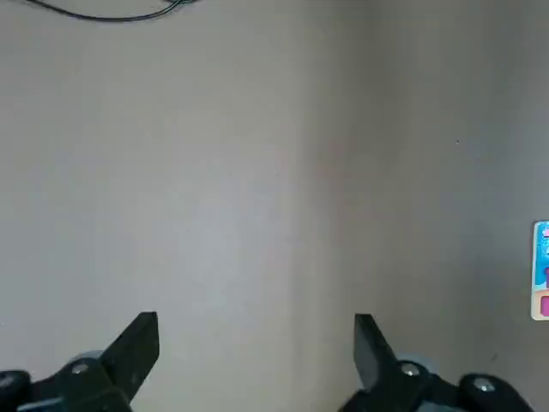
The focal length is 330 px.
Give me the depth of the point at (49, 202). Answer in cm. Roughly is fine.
The range from the camera to the point at (49, 202) is 57 cm.
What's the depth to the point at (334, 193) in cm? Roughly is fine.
Looking through the camera, the point at (334, 193) is about 56 cm away.
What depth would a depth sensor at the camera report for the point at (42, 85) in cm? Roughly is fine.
The point at (42, 85) lies at roughly 54 cm from the camera.
